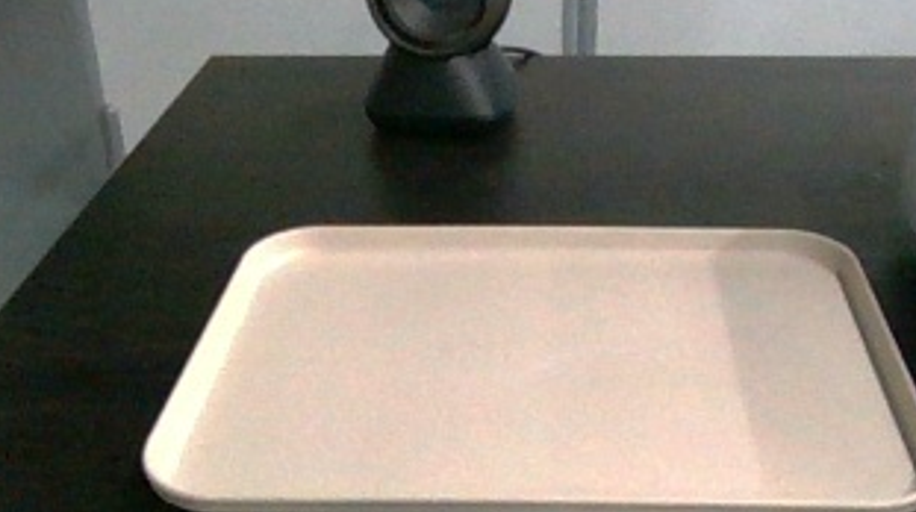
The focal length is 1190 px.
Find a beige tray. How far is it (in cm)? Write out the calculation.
Pixel: (614, 375)
Edges: (188, 367), (909, 376)
Span in pixels = √((909 - 188)² + (376 - 367)²) = 721 px
Real span ≈ 30.4 cm
Depth = focal length × real span / span in pixels = 1190 × 30.4 / 721 = 50.2 cm
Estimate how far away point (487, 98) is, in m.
0.755
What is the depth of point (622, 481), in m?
0.451
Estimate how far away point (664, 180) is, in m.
0.696
